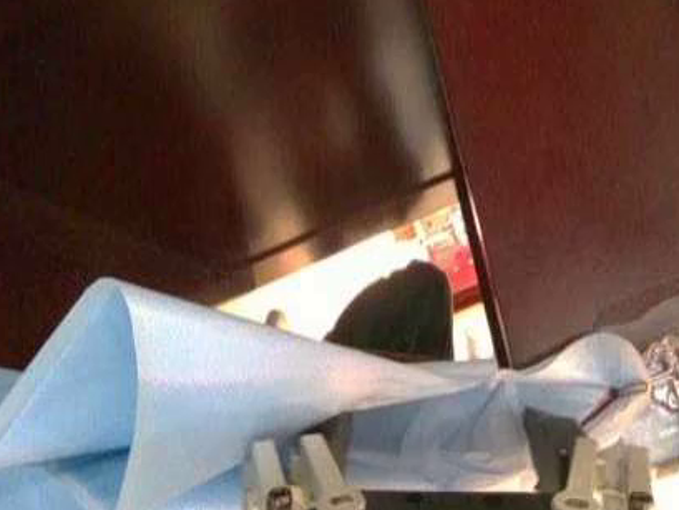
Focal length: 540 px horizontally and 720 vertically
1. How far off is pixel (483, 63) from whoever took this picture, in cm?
From the viewpoint of this photo, pixel (483, 63) is 28.5 centimetres away.
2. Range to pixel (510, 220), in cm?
The distance from the camera to pixel (510, 220) is 26.2 centimetres.
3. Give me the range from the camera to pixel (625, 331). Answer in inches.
The z-distance from the camera to pixel (625, 331) is 9.1 inches.
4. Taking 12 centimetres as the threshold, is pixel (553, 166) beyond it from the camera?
yes
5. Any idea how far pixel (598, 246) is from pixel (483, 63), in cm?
The segment joining pixel (598, 246) and pixel (483, 63) has a length of 9.6 centimetres.
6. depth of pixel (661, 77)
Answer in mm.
The distance from the camera to pixel (661, 77) is 256 millimetres.
